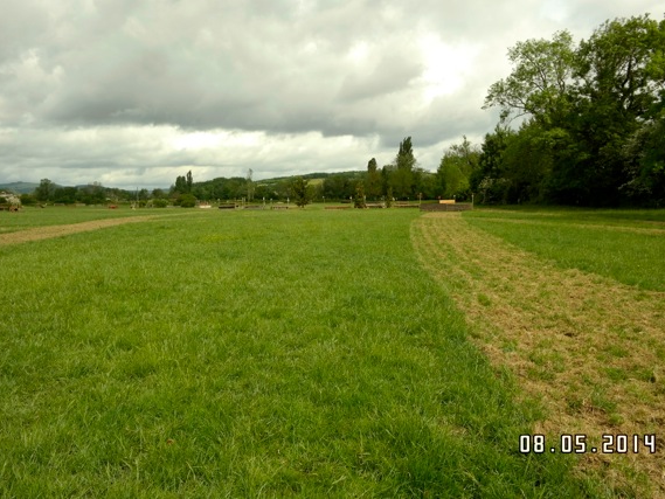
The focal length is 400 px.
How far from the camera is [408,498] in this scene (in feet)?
8.94

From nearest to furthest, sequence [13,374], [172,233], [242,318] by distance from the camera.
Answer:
1. [13,374]
2. [242,318]
3. [172,233]

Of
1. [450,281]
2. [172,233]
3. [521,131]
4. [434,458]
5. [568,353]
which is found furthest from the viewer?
[521,131]

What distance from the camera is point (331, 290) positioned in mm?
8235

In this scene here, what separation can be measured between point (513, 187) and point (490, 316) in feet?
211

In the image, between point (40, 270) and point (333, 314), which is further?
point (40, 270)

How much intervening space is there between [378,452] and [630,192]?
156 feet

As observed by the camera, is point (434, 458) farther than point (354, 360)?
No

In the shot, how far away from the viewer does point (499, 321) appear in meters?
6.53

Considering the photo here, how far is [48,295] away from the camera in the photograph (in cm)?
741

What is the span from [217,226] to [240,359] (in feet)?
69.7

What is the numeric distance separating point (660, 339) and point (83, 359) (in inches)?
305

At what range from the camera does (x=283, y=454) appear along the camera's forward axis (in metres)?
3.09

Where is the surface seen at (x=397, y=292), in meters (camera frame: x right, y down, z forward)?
(1.35, 0.90, 8.20)

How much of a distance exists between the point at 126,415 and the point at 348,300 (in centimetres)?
448

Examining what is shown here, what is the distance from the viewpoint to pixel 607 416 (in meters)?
3.69

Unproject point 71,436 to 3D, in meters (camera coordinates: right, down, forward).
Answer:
(-2.12, 1.52, 3.25)

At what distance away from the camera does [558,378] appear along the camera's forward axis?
14.8ft

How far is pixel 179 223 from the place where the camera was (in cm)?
2814

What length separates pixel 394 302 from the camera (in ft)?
24.6

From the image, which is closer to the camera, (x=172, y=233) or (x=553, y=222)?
(x=172, y=233)

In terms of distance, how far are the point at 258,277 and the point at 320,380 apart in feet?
17.8

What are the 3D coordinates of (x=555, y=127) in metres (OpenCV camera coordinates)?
(23.39, -12.73, 41.46)
